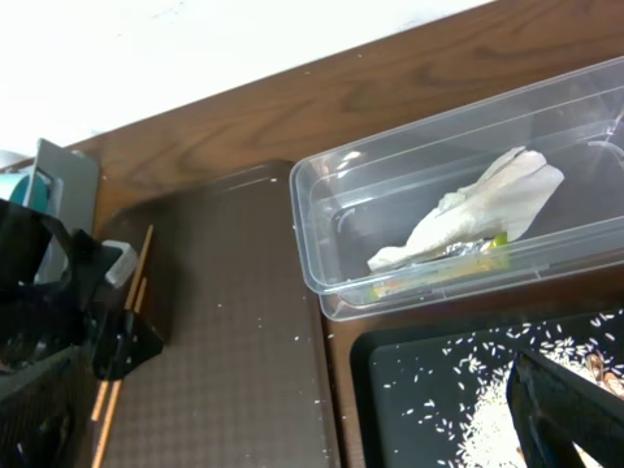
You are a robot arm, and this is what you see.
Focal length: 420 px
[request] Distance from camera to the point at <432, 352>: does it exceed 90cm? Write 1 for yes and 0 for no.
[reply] 0
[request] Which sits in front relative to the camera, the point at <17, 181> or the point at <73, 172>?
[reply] point at <17, 181>
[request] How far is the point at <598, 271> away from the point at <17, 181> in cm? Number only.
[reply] 62.9
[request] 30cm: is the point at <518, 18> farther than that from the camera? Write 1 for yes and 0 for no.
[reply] 1
